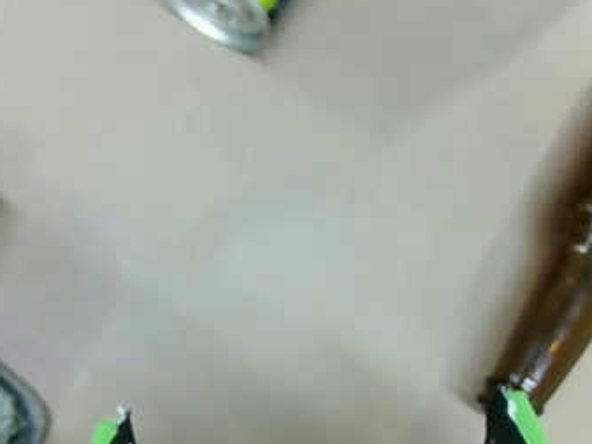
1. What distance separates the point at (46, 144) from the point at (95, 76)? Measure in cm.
I'd say 3.5 cm.
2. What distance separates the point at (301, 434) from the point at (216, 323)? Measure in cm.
I'd say 5.5 cm.
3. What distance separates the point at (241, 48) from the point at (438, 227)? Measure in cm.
I'd say 11.2 cm.
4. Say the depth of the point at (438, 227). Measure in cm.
It's 26.7 cm away.
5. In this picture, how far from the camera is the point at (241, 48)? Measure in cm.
Its depth is about 26.4 cm.
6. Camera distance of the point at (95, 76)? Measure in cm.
About 25.7 cm from the camera.
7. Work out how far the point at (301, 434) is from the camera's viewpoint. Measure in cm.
That's 24.4 cm.
